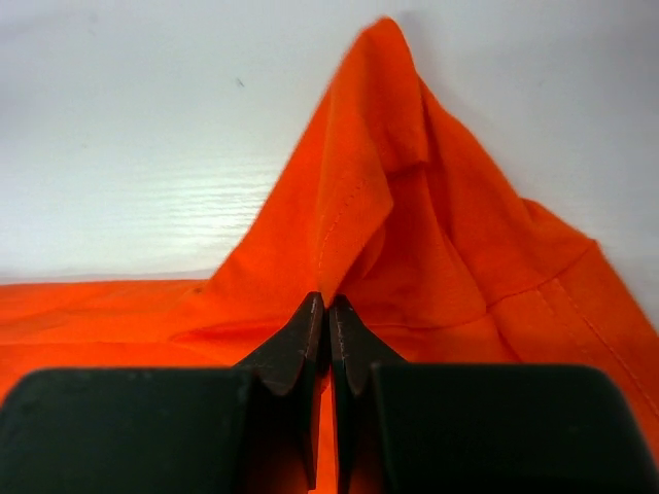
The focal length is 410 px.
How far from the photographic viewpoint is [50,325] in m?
0.211

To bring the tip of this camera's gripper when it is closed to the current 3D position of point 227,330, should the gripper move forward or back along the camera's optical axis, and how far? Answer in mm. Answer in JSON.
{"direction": "forward", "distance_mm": 35}

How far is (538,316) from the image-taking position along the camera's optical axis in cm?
15.2

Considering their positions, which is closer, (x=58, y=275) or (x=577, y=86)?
(x=577, y=86)

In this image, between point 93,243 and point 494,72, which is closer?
point 494,72

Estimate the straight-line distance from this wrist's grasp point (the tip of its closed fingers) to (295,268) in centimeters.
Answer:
3.4

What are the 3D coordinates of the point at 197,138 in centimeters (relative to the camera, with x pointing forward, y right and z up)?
(20.7, -6.6, 5.5)

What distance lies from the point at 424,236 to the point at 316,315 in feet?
0.223

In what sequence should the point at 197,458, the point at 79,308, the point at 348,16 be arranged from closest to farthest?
the point at 197,458
the point at 348,16
the point at 79,308

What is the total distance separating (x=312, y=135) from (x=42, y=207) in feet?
0.558

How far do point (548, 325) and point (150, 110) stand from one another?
214 mm

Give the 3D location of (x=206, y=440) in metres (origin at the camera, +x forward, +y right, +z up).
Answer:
(0.030, -0.009, -0.015)

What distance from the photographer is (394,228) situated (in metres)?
0.165

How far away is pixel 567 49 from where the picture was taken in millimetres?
160

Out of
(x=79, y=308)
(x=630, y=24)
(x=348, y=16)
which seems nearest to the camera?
(x=630, y=24)

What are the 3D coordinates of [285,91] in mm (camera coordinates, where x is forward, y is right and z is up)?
(194, -19, 74)

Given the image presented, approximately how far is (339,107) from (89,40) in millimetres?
163

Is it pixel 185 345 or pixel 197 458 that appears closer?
pixel 197 458

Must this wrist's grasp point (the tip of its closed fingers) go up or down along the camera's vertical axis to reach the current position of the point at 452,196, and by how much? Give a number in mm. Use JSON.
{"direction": "up", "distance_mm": 40}

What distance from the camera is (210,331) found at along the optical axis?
186 mm

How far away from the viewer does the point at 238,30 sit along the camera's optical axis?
202 millimetres

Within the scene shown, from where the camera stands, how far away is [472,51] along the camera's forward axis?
0.559ft

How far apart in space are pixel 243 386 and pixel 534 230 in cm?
14.8

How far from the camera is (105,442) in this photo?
0.030 m

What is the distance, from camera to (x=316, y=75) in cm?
18.9

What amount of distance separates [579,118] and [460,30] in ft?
0.201

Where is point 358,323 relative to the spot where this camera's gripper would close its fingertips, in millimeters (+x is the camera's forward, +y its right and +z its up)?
(-40, 9, 0)
